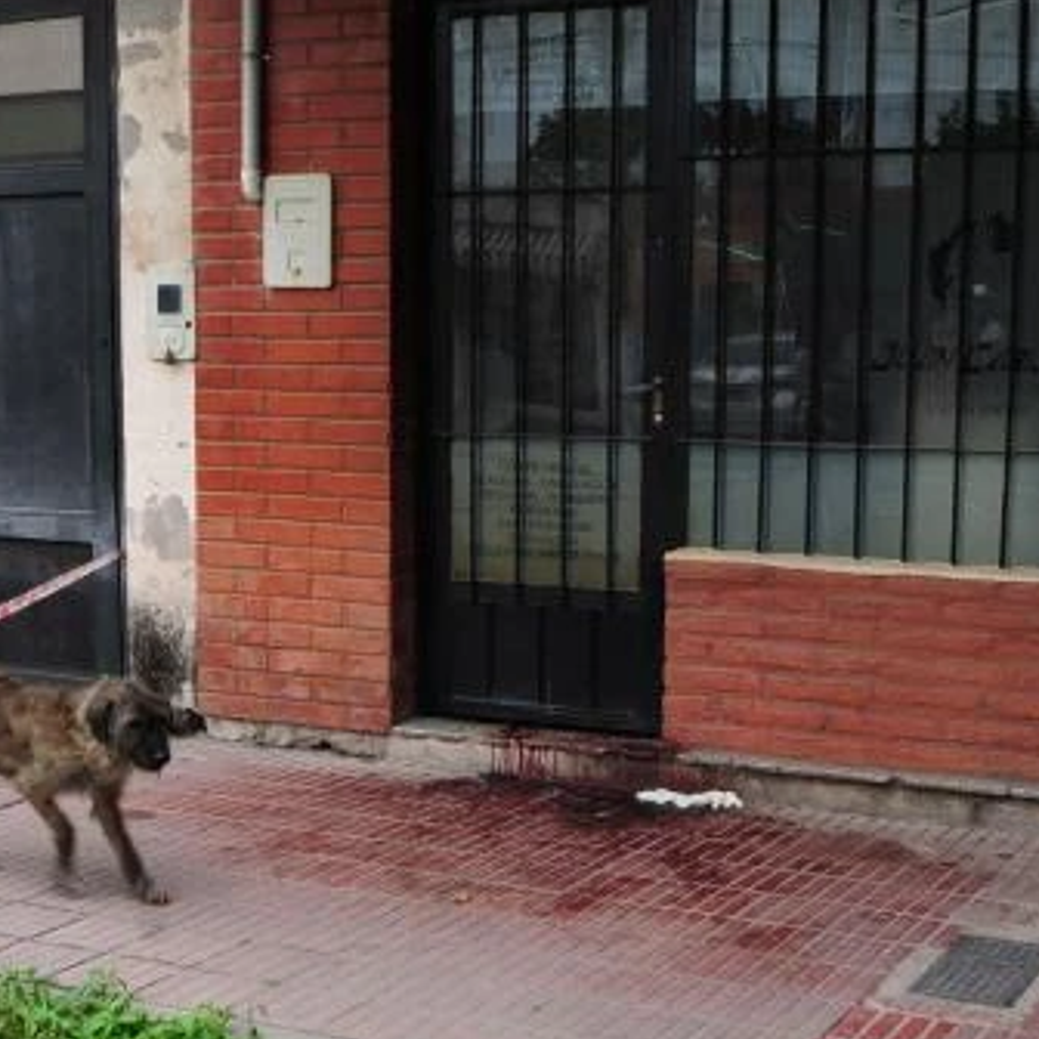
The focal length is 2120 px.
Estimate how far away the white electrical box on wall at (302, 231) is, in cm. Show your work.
Opposite edges: (298, 173), (297, 290)
Real size ≈ 40.6 cm
Apparent size = √((298 - 297)² + (290 - 173)²) = 117 px
Distance = focal length × real size / apparent size = 2120 × 40.6 / 117 = 735.7 cm
